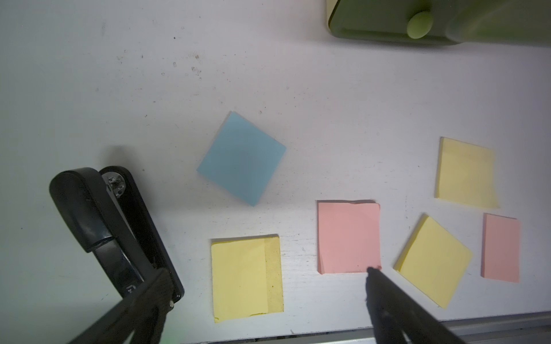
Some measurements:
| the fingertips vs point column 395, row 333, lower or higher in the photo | higher |
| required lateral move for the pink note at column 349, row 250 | right |
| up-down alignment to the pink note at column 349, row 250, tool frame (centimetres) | 9.5 down |
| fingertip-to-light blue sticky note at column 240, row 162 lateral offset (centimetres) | 3.8 left |
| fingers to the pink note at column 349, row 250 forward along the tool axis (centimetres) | 10.1 |
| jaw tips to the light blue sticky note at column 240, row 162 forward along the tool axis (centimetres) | 14.5 |
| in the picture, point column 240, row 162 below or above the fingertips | above |
